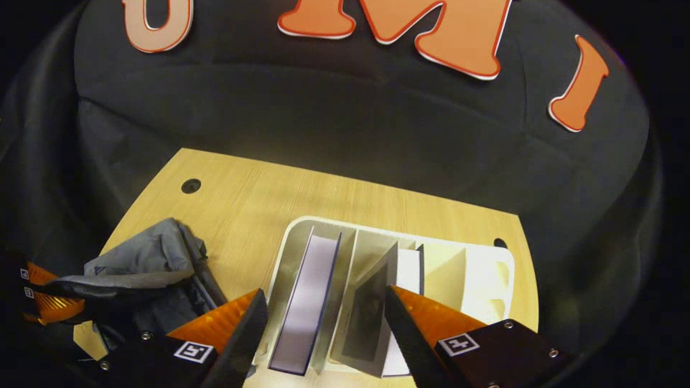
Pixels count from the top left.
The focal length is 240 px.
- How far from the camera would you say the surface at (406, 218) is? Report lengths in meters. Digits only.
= 0.529
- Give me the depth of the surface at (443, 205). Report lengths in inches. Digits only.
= 22.6
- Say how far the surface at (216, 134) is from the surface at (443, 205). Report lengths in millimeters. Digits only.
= 636
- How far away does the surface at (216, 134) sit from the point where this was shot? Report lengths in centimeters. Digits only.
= 52.2
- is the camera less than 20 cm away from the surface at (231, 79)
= Nope.
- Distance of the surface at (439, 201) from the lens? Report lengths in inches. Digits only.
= 23.0
